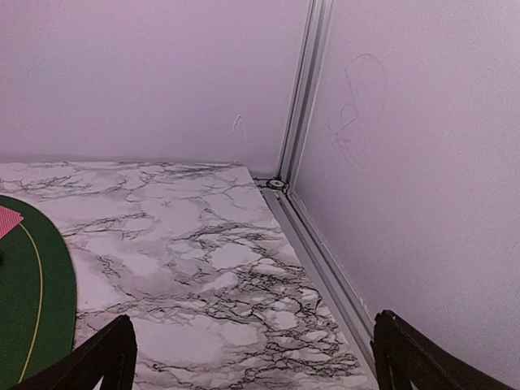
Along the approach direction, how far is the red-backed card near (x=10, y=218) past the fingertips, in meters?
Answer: Approx. 0.169 m.
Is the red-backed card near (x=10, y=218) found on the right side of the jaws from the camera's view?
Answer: No.
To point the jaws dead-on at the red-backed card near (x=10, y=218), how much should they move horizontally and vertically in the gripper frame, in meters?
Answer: 0.321 m left, 0.062 m down.
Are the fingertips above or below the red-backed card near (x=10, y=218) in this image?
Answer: Below.
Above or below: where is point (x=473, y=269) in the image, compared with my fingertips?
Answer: Above.
